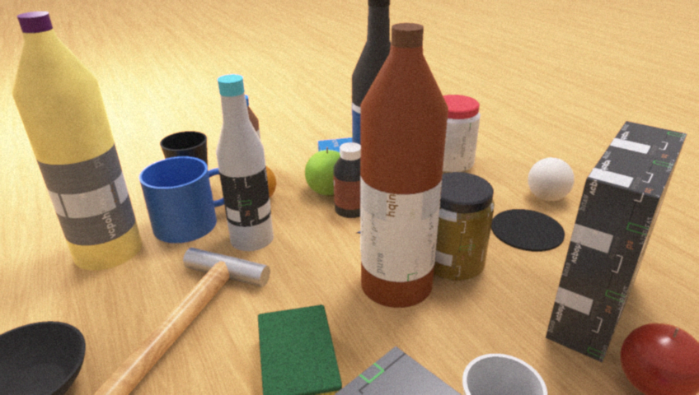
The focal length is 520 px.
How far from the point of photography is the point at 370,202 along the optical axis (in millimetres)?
553

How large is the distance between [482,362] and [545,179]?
402 millimetres

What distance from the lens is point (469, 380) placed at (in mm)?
440

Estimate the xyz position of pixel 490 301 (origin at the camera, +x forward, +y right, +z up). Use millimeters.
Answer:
(617, 166, -123)

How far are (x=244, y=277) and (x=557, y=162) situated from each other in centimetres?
48.0

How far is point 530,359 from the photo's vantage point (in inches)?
21.39

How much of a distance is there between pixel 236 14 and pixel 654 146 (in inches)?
67.47

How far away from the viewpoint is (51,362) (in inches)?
21.34

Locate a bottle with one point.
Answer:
(401,174)

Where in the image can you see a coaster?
(527, 230)

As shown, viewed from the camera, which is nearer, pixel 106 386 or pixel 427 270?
pixel 106 386

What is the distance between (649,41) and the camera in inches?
61.07

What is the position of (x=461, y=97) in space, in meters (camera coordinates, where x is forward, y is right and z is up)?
(0.872, 0.186, 0.167)

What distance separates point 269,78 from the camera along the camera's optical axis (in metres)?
1.313

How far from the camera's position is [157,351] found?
53.6 centimetres

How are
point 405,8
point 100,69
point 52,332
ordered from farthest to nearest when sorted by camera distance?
point 405,8, point 100,69, point 52,332

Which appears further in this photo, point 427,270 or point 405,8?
point 405,8

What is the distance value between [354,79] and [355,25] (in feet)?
3.635

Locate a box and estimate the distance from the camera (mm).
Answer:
(612,235), 471 mm

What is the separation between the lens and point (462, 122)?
830 mm
